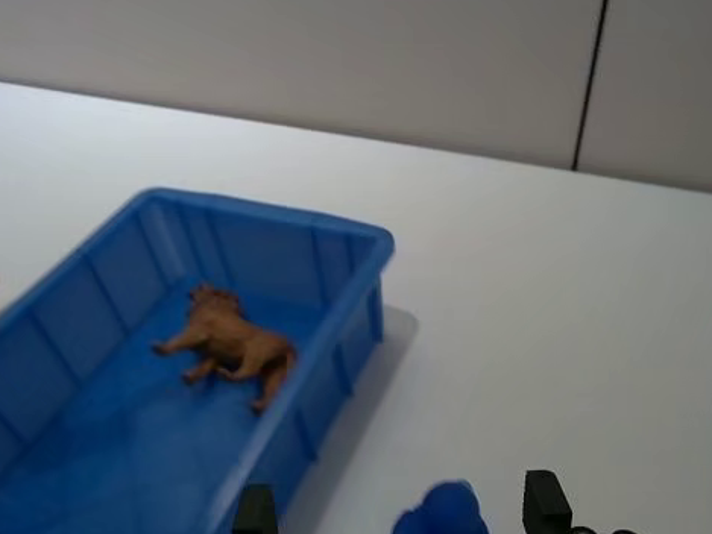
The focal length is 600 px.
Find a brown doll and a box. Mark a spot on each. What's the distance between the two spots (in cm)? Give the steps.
Brown doll: pixel (229, 340), depth ~ 35.4 cm
Box: pixel (97, 483), depth ~ 32.3 cm
Gap in the image plane ~ 10.1 cm
Depth gap = 35.4 - 32.3 = 3.1 cm
Straight-line distance = sqrt(gap in the image plane**2 + depth gap**2) = sqrt(10.1**2 + 3.1**2) = 10.6 cm
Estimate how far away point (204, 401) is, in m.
0.36
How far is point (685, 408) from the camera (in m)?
0.33
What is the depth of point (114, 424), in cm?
34.9
